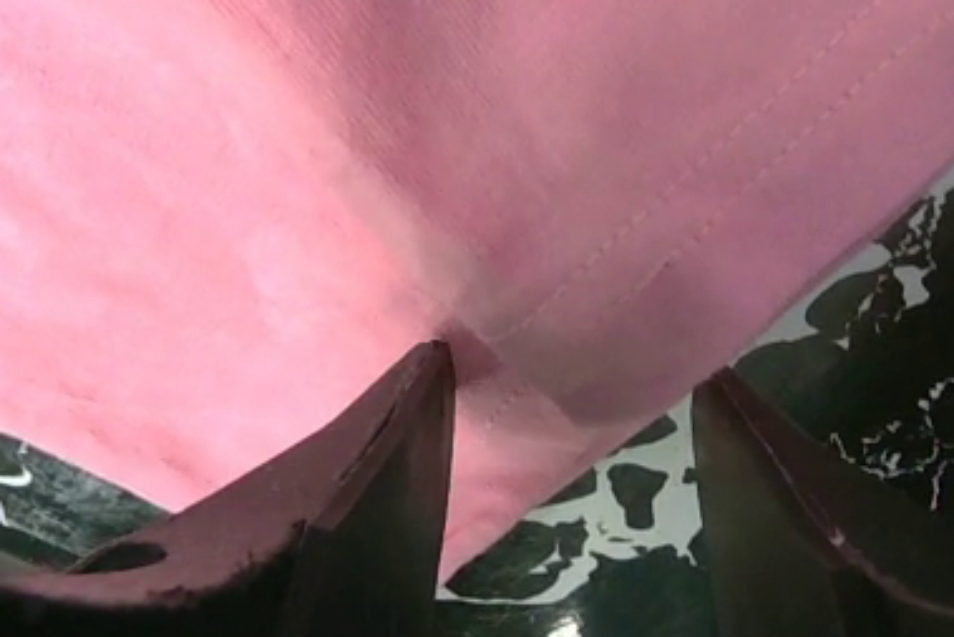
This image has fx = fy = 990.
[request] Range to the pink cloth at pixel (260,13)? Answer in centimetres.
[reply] Approx. 10.4 cm
